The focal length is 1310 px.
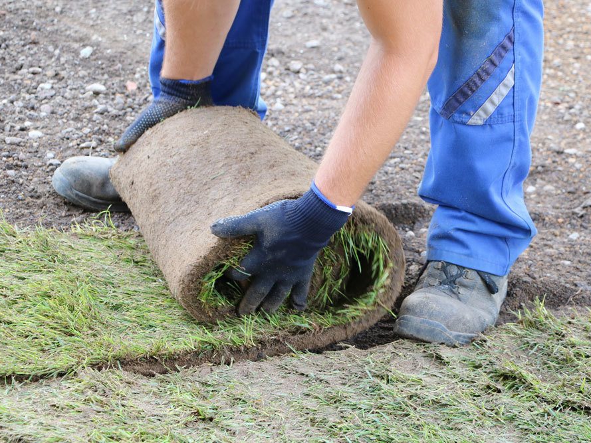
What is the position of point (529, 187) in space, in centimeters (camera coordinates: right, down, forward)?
(116, -17, 654)

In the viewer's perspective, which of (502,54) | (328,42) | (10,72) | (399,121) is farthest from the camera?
(328,42)

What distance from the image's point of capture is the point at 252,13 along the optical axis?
5.37 m

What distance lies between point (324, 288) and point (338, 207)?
905 mm

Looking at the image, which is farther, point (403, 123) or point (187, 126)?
point (187, 126)

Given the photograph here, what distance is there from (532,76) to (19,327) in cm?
191

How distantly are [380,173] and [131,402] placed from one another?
11.0ft

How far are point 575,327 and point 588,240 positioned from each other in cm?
133

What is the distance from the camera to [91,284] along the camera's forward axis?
4.40 metres

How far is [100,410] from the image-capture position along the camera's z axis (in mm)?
3369

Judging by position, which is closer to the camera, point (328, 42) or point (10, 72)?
point (10, 72)

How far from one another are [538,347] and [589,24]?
254 inches

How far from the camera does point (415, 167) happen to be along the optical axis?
6.77m

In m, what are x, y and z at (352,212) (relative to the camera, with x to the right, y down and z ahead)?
(0.18, -0.03, 4.23)

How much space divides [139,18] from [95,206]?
12.4ft

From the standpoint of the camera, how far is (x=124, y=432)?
3.18m

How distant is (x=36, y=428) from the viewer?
10.3 ft

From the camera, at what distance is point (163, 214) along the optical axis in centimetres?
450

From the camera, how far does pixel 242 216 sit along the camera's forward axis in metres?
3.83

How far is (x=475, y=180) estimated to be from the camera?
4.51 metres

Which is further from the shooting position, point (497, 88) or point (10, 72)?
point (10, 72)

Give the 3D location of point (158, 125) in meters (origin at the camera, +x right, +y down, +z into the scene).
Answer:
(-0.53, -0.37, 5.07)

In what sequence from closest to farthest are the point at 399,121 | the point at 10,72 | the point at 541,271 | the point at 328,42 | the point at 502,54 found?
the point at 399,121, the point at 502,54, the point at 541,271, the point at 10,72, the point at 328,42
